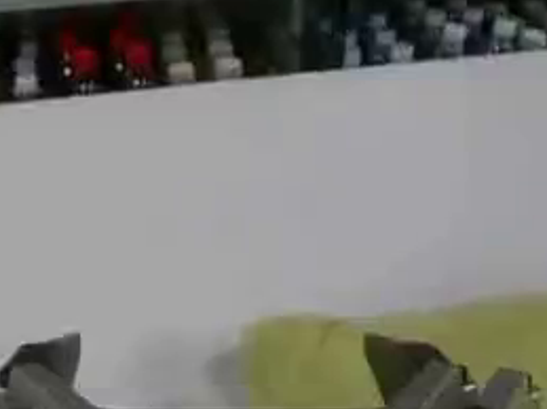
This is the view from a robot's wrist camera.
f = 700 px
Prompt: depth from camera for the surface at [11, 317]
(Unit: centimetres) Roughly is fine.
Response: 27

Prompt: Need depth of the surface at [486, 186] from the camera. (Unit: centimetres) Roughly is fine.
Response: 36

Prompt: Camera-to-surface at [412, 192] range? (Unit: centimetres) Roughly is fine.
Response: 36

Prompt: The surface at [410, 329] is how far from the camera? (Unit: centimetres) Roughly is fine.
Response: 28

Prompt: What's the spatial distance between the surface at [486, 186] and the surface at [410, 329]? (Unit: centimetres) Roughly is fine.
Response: 12

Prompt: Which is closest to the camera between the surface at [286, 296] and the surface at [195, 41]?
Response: surface at [286, 296]

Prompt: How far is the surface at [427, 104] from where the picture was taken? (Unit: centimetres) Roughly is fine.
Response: 44

